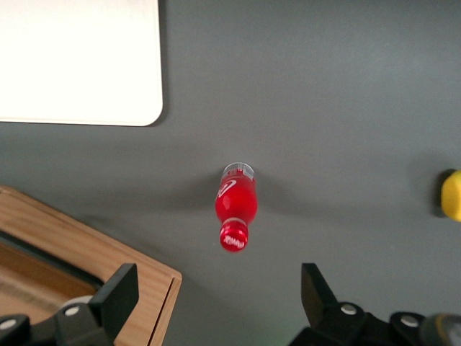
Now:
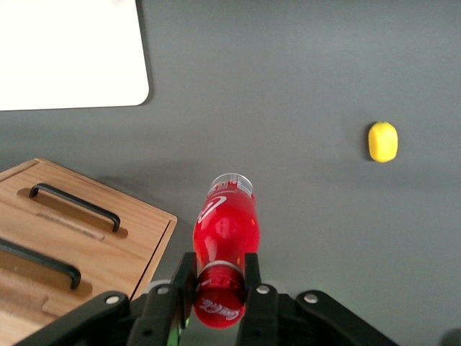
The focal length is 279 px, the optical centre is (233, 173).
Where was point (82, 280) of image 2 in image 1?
out of view
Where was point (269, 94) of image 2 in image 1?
[320, 123]
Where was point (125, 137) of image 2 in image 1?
[123, 166]
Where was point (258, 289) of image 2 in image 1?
on the gripper
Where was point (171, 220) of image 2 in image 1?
[175, 279]
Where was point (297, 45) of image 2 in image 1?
[364, 64]
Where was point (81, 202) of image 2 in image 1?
[51, 258]
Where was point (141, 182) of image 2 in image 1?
[138, 225]
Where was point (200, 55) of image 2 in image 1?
[236, 66]
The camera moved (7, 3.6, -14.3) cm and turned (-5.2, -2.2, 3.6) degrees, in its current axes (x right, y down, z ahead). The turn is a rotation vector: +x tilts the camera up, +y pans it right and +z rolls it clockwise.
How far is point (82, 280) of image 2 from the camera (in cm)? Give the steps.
Same point in image 1: out of view, so can't triangulate
Depth by eye ≈ 41.3 cm
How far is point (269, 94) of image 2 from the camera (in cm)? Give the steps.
Same point in image 1: (320, 123)
Lens distortion: small
Without the rotation = (320, 123) rotated by (5.2, 2.2, -3.6) degrees = (330, 90)
Parallax in x = 330 - 269 = 61 px
Pixels from centre = 330 - 233 = 97 px
Depth = (focal length · move right - pixels from centre · move ahead) / parallax = (279 · 7 - 97 · (-14.3)) / 61 = (1953 - (-1387.1)) / 61 = 3340.1 / 61 = 54.8 cm
